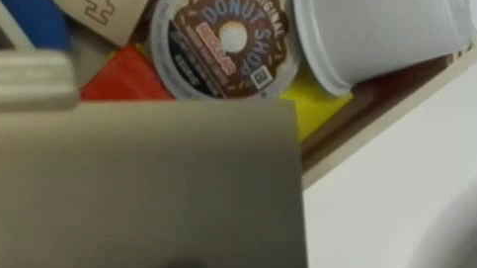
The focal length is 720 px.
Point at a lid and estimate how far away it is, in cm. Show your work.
Position in the image: (225, 48)
Edges: (151, 28), (292, 28)
Apparent span = 292 - 151 = 141 px
Real span ~ 4.5 cm
Depth = focal length * real span / apparent span = 720 * 4.5 / 141 = 23.0 cm
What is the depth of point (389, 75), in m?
0.26
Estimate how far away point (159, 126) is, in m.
0.15
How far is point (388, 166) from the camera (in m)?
0.31
